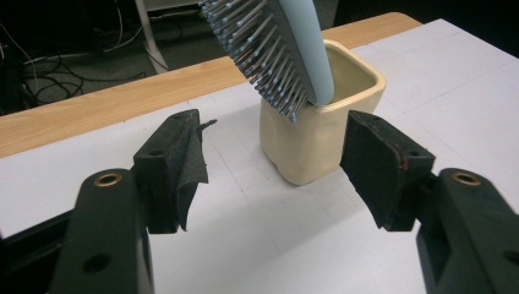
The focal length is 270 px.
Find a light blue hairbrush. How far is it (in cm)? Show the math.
Location: (278, 47)
Edges: (238, 66), (317, 22)
Span in pixels = √((317 - 238)² + (66 - 22)²) = 90 px
Actual span ≈ 4.4 cm
Distance = focal length × actual span / span in pixels = 270 × 4.4 / 90 = 13.2 cm
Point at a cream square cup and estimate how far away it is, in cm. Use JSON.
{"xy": [318, 131], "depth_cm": 20.1}
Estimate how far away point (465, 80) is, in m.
0.40
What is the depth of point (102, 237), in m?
0.06
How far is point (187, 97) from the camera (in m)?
0.38
